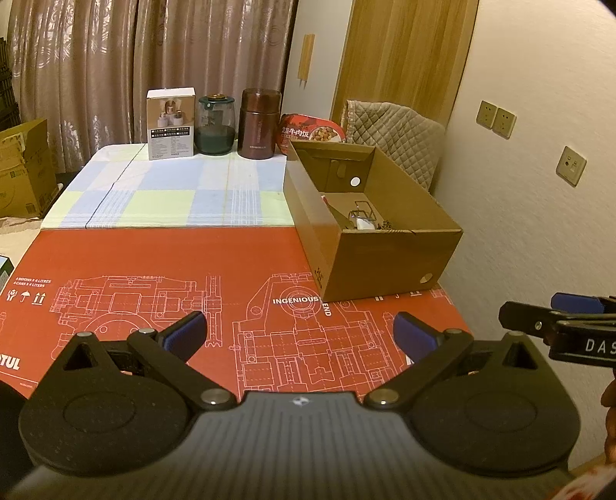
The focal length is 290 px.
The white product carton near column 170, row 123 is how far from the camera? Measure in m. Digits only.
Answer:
0.662
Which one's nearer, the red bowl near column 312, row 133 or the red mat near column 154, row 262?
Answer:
red mat
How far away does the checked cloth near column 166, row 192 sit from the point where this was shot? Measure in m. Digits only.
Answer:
0.590
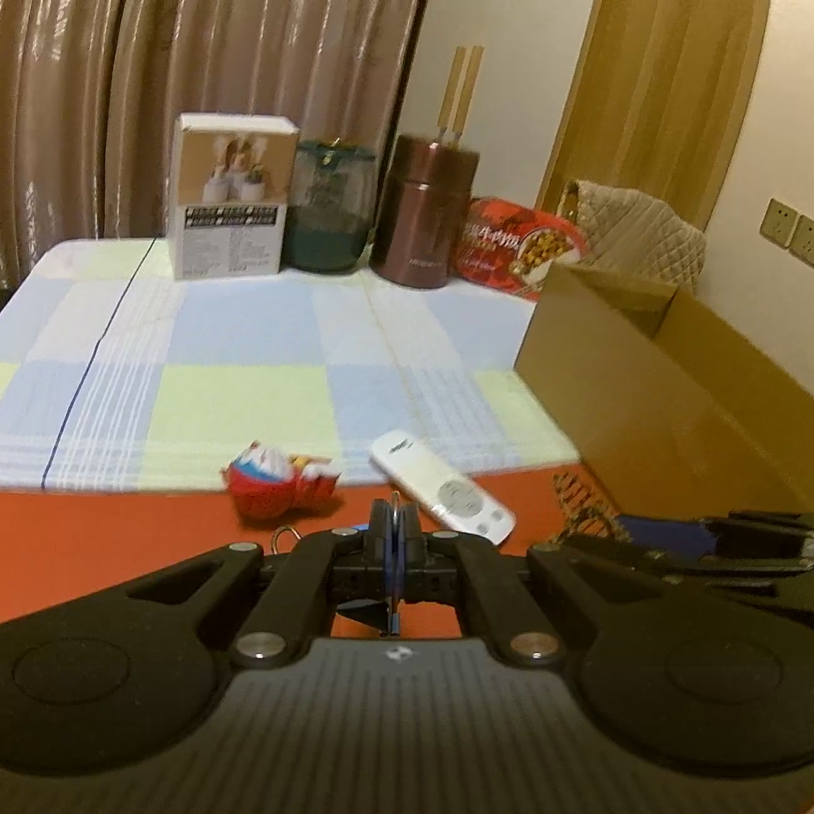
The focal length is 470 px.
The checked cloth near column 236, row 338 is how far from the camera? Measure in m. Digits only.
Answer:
0.429
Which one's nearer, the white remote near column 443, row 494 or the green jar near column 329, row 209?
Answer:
white remote
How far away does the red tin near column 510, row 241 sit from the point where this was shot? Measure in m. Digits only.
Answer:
0.630
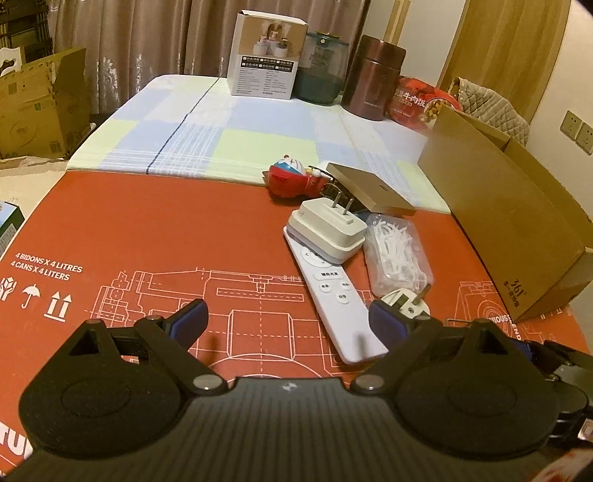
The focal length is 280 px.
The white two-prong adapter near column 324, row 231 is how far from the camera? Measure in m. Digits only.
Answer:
0.234
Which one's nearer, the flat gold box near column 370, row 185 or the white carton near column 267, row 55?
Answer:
flat gold box
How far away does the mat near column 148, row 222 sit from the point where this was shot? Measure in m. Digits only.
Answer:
0.245
